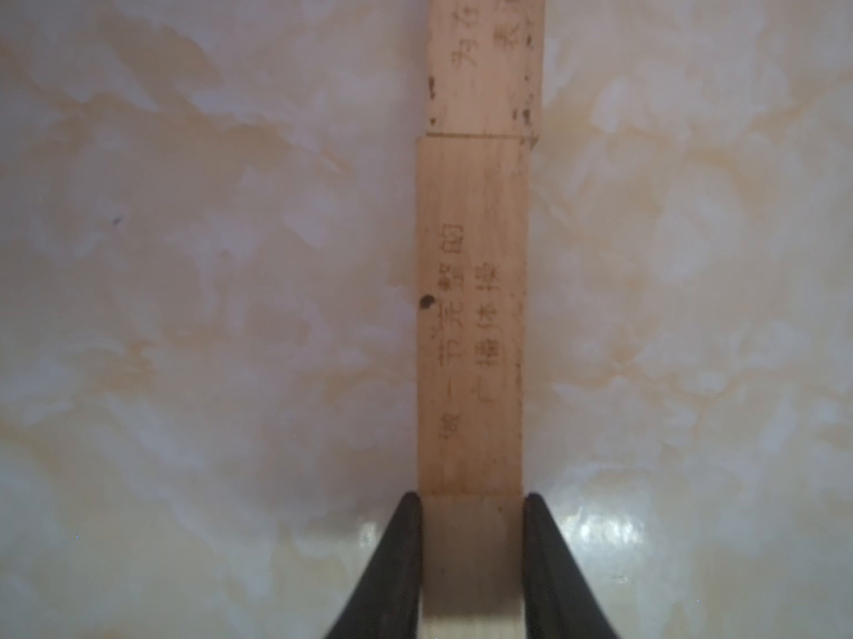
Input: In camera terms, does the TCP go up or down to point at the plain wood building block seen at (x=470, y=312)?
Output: up
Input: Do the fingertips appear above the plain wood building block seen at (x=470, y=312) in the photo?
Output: no
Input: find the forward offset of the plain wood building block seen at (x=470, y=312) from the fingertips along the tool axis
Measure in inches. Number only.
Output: 0.3
